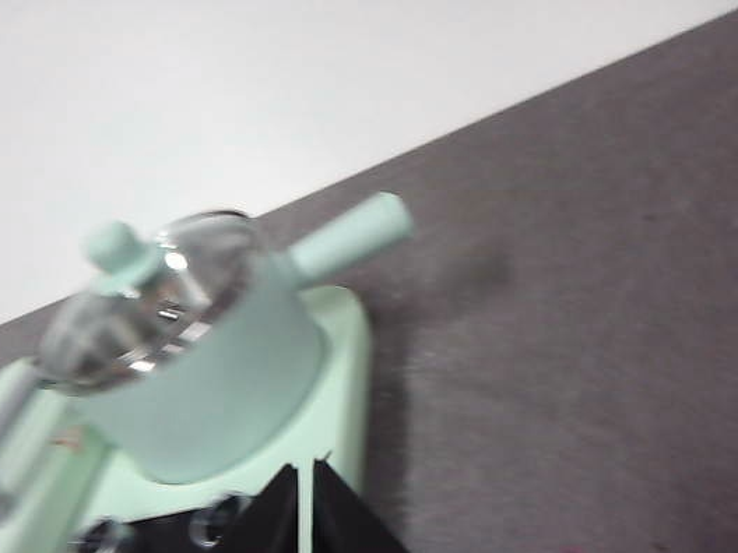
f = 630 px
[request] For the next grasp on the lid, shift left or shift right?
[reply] Left
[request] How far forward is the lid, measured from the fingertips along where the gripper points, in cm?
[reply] About 23.4 cm
